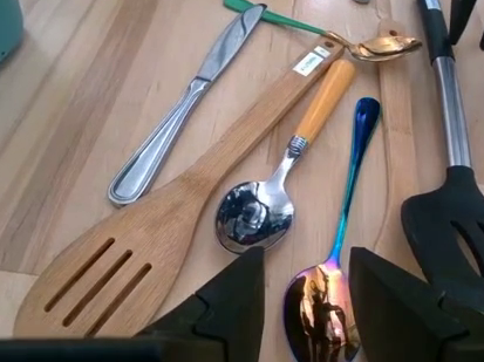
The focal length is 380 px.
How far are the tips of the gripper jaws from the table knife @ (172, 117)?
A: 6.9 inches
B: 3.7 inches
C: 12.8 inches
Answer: A
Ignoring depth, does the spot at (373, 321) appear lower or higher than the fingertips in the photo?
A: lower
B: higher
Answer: A
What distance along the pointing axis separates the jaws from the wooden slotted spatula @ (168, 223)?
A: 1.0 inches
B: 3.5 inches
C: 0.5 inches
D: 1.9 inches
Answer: B
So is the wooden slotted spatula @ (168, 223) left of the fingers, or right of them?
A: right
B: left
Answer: B
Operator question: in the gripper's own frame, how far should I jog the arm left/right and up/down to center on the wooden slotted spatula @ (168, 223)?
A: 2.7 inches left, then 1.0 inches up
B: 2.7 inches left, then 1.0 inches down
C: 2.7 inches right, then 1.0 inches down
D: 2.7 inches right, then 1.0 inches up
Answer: B
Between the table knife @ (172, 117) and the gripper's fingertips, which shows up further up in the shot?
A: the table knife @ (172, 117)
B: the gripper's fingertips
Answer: A
